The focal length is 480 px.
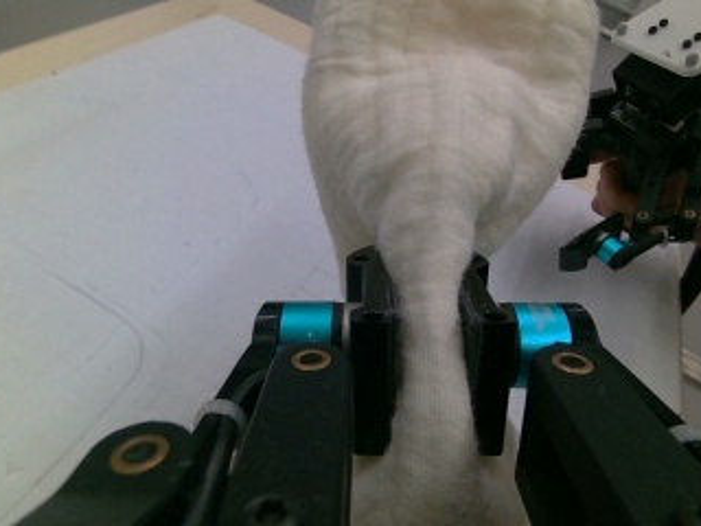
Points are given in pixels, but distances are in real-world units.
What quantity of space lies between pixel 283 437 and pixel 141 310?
223 millimetres

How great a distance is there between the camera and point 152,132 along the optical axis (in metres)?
0.35

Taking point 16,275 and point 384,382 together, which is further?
point 16,275

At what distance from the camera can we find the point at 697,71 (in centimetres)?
23.5

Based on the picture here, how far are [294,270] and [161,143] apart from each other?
14.3 cm

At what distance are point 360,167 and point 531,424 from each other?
0.217 ft

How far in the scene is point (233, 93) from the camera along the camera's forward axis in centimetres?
40.5

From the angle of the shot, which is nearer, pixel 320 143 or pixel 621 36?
pixel 320 143

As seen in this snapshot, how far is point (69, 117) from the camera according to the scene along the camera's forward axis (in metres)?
0.34

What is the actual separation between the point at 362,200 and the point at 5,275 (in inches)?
8.96

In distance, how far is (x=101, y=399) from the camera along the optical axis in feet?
0.72

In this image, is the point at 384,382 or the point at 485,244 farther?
the point at 485,244

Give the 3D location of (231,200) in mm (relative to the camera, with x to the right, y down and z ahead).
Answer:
(-80, -42, 321)

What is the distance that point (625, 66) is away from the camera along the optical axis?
268mm

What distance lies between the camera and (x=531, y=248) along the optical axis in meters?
0.36

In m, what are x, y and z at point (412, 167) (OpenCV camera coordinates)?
(0.014, -0.021, 0.103)

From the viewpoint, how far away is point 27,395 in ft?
0.70
